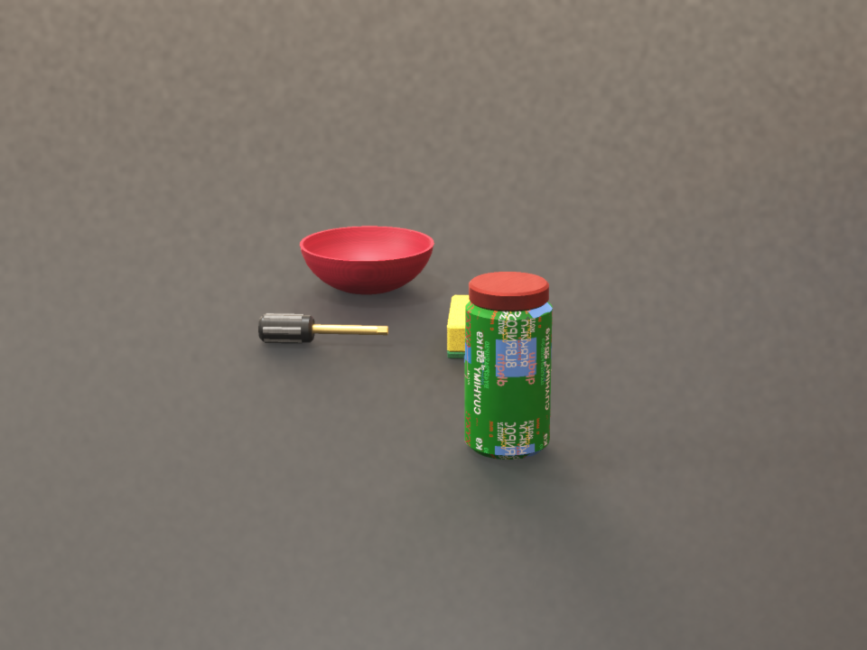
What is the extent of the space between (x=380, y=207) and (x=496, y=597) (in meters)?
1.061

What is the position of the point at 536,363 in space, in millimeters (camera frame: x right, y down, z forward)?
(79, 29, 1311)

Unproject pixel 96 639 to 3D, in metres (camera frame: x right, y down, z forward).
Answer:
(-0.209, 0.195, 1.058)

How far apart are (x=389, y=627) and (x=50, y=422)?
1.511ft

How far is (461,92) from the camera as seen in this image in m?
2.881

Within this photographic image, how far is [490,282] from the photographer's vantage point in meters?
1.319

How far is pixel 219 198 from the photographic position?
2.164 metres

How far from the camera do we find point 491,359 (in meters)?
1.306

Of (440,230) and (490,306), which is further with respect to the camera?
(440,230)

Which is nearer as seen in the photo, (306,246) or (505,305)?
(505,305)

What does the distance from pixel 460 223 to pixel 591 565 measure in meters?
0.931

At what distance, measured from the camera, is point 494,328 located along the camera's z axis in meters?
1.297

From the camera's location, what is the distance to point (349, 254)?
183.1cm

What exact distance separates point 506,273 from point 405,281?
416 mm

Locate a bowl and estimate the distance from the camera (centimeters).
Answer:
(367, 248), 183.6 centimeters

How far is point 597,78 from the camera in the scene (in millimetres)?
3015

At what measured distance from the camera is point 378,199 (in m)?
2.153

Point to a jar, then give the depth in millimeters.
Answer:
(508, 365), 1304 millimeters
